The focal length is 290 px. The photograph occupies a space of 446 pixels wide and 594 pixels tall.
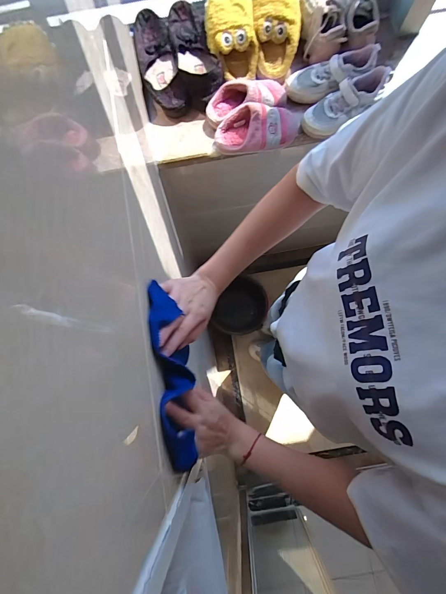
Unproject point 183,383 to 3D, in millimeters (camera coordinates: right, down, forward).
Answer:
(-50, 110, 371)

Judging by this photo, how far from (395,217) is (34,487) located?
0.30 meters

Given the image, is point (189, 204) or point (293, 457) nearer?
point (293, 457)

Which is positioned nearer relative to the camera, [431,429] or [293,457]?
[431,429]

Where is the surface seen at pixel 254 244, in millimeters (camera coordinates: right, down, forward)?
(51, -85, 471)

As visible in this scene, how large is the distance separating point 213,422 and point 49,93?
0.77 m

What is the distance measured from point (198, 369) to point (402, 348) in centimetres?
115.2

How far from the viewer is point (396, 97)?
26.8 centimetres

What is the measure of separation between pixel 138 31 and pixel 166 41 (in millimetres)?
63

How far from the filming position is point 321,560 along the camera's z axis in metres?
1.14

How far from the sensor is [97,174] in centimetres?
66.0

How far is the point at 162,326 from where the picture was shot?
0.36 meters

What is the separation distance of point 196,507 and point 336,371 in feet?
0.99

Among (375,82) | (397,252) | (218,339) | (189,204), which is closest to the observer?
(397,252)

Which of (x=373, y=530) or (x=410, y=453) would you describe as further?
(x=373, y=530)

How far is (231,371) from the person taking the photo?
52.98 inches

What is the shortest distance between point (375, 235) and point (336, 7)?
655 mm

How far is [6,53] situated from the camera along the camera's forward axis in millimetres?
611

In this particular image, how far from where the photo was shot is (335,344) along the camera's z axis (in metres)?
0.29

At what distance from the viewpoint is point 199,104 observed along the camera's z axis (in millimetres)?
665

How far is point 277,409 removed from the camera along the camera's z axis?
1.31 m

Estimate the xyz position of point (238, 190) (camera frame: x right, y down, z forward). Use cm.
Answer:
(4.7, -31.6, 87.3)

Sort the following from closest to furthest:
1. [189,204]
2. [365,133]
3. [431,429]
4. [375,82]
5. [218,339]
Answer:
[431,429]
[365,133]
[375,82]
[189,204]
[218,339]
